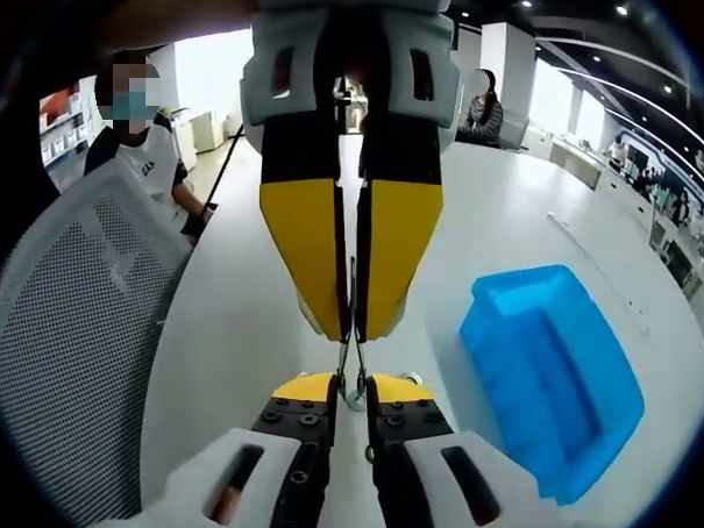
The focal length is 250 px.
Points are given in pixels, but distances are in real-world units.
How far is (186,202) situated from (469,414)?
3.002 feet

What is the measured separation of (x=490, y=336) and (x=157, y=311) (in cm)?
29.3

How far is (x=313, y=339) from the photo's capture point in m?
0.177

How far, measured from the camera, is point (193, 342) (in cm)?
16.4

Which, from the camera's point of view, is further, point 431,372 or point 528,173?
point 528,173

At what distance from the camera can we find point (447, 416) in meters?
0.130

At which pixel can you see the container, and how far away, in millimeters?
[550,376], 138 millimeters

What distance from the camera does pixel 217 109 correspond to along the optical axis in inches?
125.67

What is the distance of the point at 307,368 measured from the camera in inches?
6.23

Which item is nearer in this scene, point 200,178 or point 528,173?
point 528,173

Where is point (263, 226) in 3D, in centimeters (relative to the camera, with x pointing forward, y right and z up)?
(28.6, -10.8, 4.6)

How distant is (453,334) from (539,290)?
93 mm

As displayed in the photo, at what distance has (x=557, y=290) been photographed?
0.170 m

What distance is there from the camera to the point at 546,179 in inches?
20.44

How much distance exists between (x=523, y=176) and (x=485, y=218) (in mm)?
351

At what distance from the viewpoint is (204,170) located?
256.7cm

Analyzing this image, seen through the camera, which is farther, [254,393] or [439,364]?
[439,364]

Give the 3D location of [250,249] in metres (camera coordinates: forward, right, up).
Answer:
(0.253, -0.110, 0.016)
